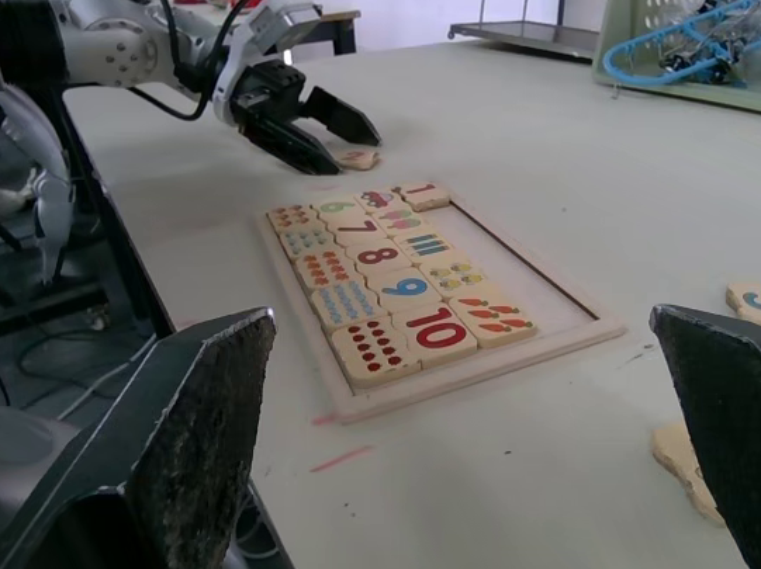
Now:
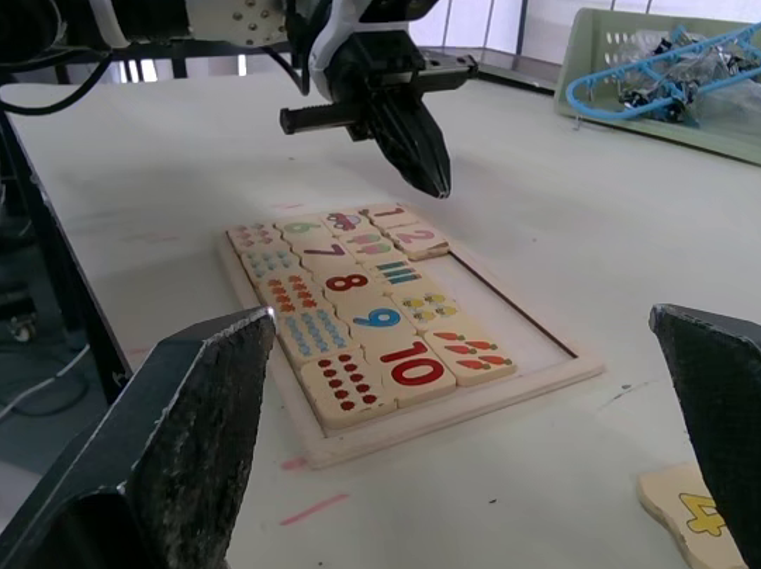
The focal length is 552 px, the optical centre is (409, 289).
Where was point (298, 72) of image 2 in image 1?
moved
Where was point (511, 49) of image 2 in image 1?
[551, 20]
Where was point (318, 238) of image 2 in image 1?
[352, 215]
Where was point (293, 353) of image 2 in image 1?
[325, 321]
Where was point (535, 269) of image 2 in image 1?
[562, 237]
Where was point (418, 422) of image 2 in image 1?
[440, 381]
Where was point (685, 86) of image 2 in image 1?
[730, 45]
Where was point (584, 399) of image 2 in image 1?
[603, 358]
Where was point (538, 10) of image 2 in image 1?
out of view
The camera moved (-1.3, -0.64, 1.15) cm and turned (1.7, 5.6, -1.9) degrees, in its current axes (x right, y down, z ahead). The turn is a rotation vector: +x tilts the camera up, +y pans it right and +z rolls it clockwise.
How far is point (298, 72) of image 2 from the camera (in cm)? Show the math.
Same point in image 1: it moved, so can't triangulate
Depth by eye ≈ 37.3 cm
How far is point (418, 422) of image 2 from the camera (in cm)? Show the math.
Same point in image 1: (440, 381)
Lens distortion: small
With the camera's turn undone = (440, 381) rotated by (-1.7, -5.6, 1.9) degrees = (383, 398)
Disparity in x = 383 - 418 = -35 px
Pixels from centre = 383 - 409 = -26 px
Depth = (focal length × move right - pixels from centre × move ahead) / disparity = (552 × (-1.3) - (-26) × 1.15) / (-35) = (-717.6 - (-29.9)) / (-35) = -687.7 / (-35) = 19.6 cm
